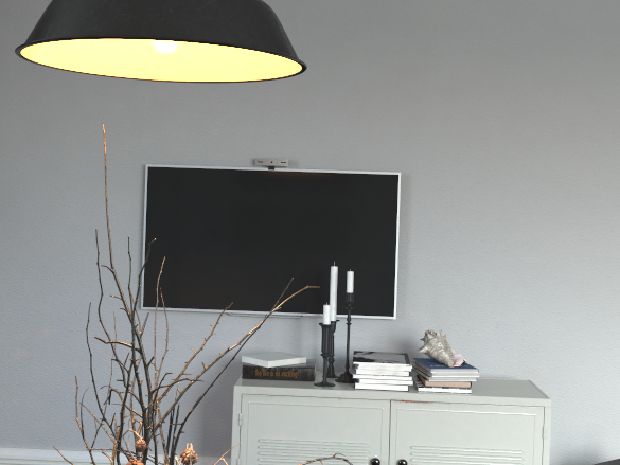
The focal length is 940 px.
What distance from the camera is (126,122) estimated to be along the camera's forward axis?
3.96 m

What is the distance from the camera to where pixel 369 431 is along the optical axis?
11.3 ft

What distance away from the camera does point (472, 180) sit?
12.8 ft

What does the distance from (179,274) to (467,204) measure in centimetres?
124

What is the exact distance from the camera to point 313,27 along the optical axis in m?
3.91

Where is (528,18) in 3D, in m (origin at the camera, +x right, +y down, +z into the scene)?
(0.91, -0.89, 3.88)

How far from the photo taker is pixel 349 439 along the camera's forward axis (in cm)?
343

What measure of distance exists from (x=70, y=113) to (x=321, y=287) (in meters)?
1.29

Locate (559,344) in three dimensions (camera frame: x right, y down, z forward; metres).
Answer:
(1.03, 0.46, 3.91)

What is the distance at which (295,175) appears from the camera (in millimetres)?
3896

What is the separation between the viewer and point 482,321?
3.92 m

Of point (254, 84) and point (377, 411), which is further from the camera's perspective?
point (254, 84)

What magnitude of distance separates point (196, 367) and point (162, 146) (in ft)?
3.08

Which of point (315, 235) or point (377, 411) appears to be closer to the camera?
point (377, 411)

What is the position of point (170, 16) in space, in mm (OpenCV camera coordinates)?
(-214, -331, 1426)

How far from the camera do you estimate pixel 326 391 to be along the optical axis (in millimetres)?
3430

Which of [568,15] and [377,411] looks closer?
[377,411]

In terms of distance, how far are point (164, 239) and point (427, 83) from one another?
1.28m

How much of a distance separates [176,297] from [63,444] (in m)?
0.80

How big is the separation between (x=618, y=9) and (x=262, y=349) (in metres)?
2.05

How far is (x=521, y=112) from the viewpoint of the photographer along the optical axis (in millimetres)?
3891
